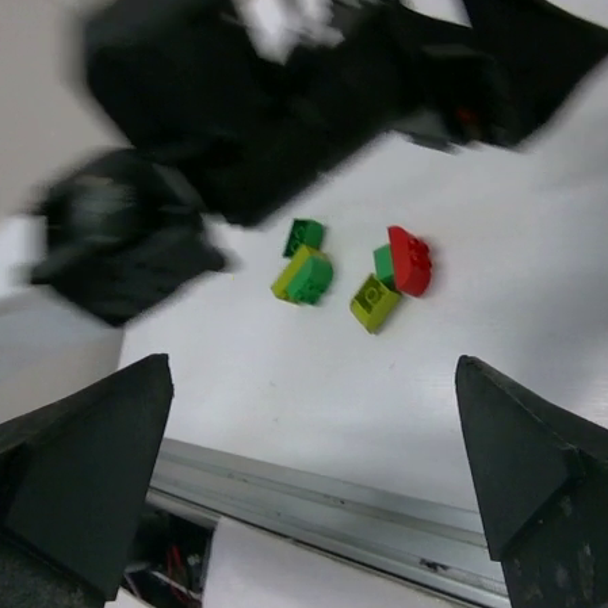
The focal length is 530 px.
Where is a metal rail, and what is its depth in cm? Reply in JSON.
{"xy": [336, 505], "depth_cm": 49.9}
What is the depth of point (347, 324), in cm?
53.7
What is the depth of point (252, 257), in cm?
67.5
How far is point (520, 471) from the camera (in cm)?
9.8
